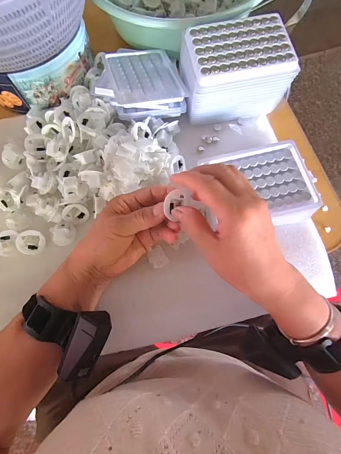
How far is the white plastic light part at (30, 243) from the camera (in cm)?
32.7
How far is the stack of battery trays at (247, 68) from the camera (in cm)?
34.4
